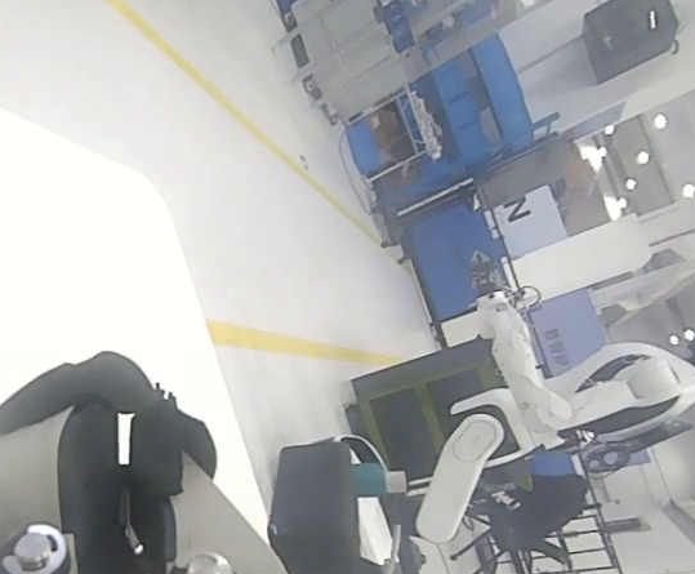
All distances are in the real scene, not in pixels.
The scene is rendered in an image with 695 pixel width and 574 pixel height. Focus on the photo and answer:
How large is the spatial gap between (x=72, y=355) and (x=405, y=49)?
5.835 m

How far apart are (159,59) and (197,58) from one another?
1.703 ft

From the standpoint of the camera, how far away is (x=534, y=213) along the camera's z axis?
7.760 m

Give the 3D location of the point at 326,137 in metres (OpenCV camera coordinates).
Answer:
(-0.288, -1.254, 5.790)

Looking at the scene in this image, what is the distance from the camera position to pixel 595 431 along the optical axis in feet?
6.676

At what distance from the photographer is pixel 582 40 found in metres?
7.176

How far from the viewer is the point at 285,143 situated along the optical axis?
14.283 feet

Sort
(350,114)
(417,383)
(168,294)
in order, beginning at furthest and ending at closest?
(350,114) > (417,383) > (168,294)

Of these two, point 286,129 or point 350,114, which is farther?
point 350,114

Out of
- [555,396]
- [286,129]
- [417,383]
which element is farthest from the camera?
[286,129]

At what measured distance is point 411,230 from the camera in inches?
281.31

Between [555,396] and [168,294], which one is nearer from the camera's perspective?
[168,294]

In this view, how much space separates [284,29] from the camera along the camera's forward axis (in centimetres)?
569.0

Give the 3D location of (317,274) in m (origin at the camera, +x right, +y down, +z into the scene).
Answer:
(-0.224, -0.063, 3.968)

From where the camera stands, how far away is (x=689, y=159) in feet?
26.872

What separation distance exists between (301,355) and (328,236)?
164.1 cm

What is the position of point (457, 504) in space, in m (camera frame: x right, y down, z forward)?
(0.368, 0.774, 2.172)

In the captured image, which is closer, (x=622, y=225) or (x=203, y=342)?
(x=203, y=342)

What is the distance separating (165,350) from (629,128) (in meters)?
8.184

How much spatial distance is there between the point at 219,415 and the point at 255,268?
2.343 meters

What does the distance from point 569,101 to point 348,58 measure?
96.90 inches

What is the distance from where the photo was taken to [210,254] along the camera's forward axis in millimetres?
2493

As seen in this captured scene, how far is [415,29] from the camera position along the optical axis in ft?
19.857
